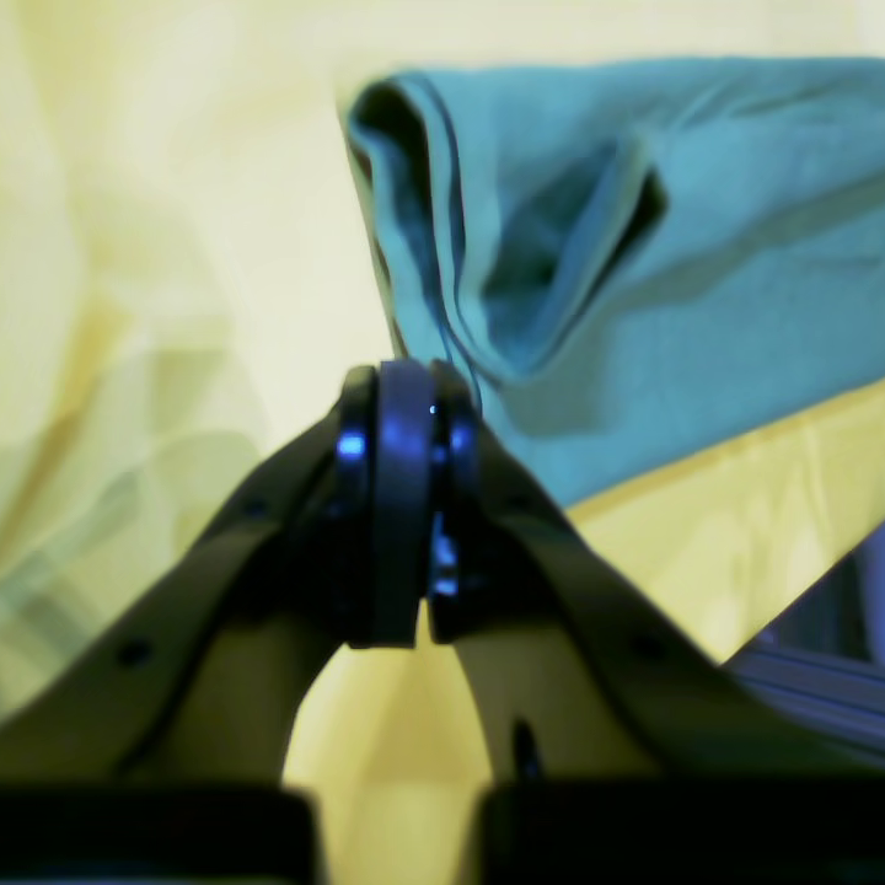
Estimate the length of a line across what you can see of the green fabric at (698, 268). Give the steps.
Real span ~ 14.6 cm
Edge pixels: (689, 59), (707, 446)
Apparent span = sqrt((707 - 689)**2 + (446 - 59)**2) = 387 px
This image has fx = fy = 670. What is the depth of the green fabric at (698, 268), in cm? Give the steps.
Depth = focal length * real span / apparent span = 670 * 14.6 / 387 = 25.3 cm
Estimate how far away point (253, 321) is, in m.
0.158
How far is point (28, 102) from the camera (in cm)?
13.0
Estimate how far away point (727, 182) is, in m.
0.251
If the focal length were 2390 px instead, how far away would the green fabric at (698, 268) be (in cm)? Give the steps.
Depth = focal length * real span / apparent span = 2390 * 14.6 / 387 = 90.2 cm
